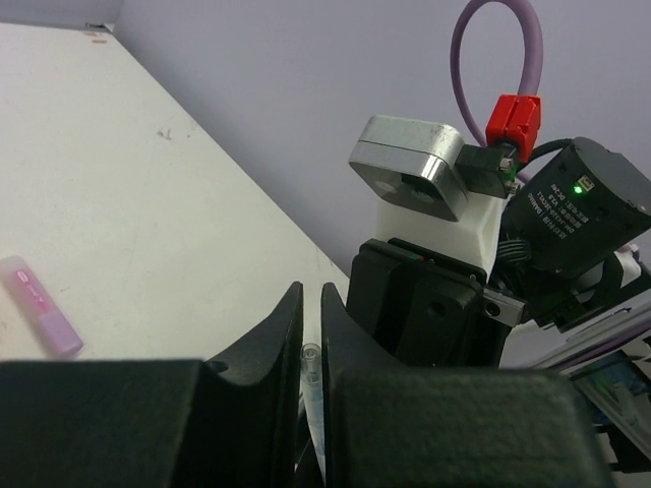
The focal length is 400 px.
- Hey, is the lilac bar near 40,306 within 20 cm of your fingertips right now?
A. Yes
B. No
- B.
